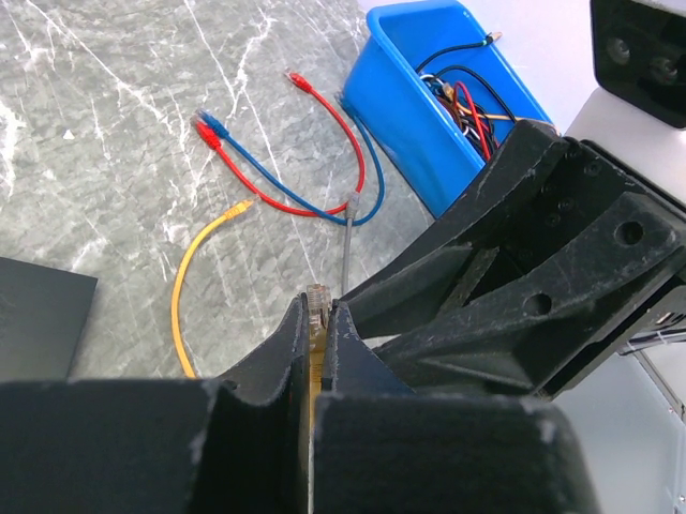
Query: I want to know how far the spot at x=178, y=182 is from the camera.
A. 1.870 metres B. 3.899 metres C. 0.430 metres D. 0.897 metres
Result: C
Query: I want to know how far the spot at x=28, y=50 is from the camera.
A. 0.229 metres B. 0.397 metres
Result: B
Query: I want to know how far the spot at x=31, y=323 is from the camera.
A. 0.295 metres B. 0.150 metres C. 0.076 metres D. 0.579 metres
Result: A
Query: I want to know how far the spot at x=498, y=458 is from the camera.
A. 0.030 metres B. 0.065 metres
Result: A
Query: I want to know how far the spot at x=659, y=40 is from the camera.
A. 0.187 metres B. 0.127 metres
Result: B
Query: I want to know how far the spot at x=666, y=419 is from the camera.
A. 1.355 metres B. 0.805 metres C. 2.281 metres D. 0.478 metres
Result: B
